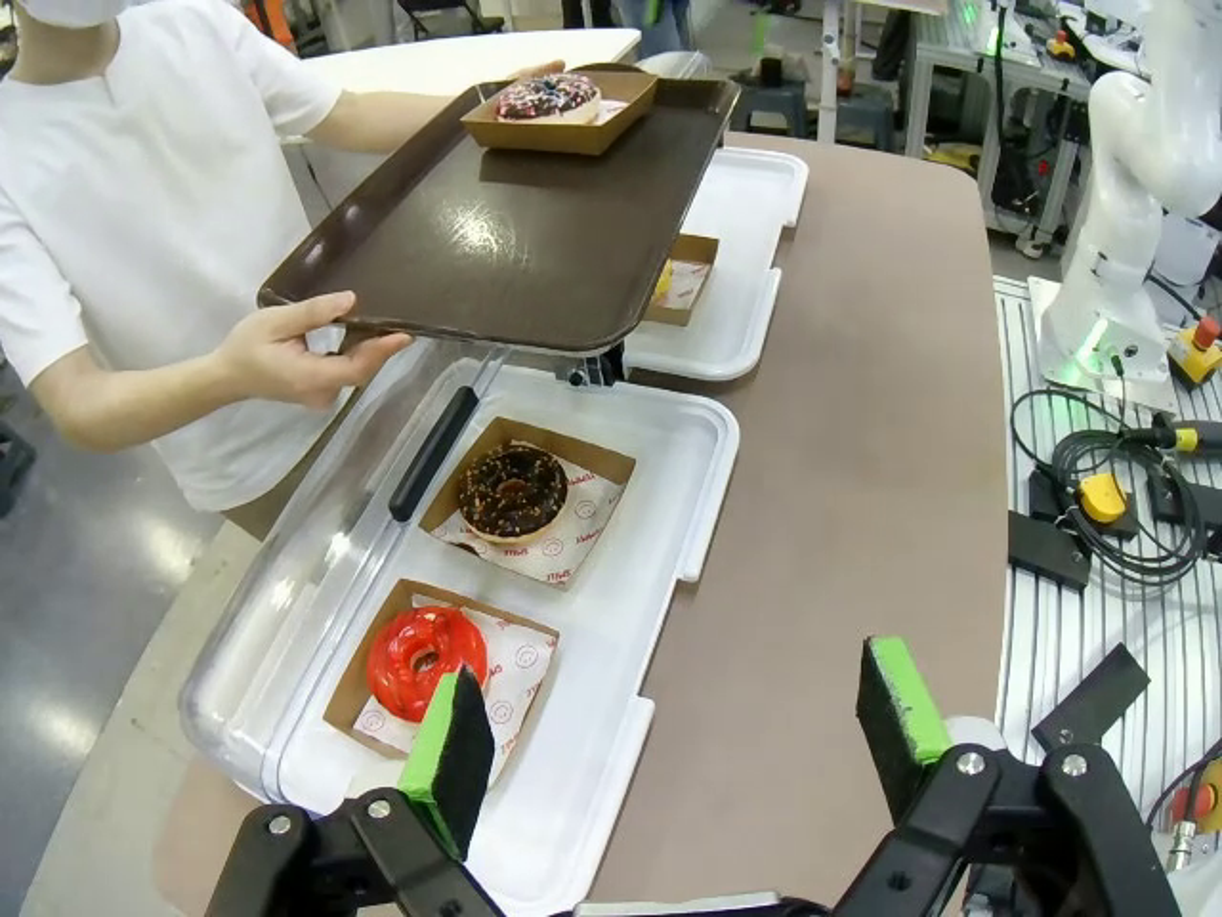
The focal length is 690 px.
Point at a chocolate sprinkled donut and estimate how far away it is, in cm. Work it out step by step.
Location: (516, 488)
Opposite edges: (459, 491), (566, 491)
Apparent span = 566 - 459 = 107 px
Real span ≈ 8.9 cm
Distance from the camera = focal length × real span / apparent span = 690 × 8.9 / 107 = 57.4 cm
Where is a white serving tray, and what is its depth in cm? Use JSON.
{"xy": [749, 199], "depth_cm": 84.5}
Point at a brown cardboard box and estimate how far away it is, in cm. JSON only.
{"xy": [350, 696], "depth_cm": 47.7}
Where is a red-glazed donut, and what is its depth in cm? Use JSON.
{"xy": [430, 640], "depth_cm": 48.7}
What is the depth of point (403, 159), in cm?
57.2
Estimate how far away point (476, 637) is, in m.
0.49
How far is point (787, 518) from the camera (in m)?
0.56
